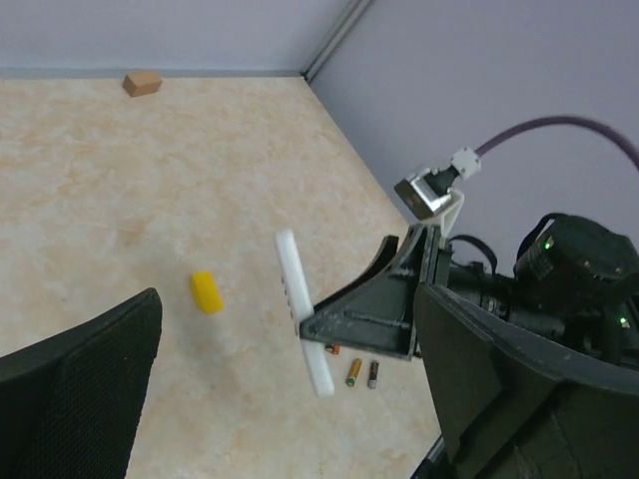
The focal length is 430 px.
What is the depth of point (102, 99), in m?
0.610
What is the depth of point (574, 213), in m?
0.741
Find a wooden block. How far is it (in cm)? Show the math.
Pixel: (141, 84)
Edge pixels: (123, 86), (161, 80)
Size in pixels = √((161 - 123)² + (86 - 80)²) = 38 px
Actual size ≈ 5.7 cm
Distance from the camera = focal length × actual size / size in pixels = 430 × 5.7 / 38 = 64.5 cm
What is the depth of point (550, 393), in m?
0.076
